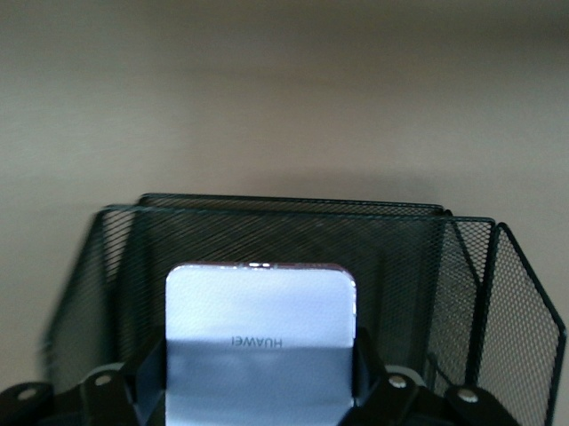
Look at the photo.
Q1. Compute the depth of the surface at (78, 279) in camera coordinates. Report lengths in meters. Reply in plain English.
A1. Maybe 0.159 m.

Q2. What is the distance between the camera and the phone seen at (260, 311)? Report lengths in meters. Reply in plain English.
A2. It's about 0.134 m away.

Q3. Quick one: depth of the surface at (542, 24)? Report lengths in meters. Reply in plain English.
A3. Around 0.280 m.

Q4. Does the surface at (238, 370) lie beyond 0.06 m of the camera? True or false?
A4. True.

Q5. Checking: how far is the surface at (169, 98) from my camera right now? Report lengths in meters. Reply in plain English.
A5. Approximately 0.252 m.

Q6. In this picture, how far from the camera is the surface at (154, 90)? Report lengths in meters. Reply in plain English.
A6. Around 0.250 m.

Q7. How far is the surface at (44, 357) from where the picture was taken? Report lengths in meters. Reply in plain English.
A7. Approximately 0.137 m.

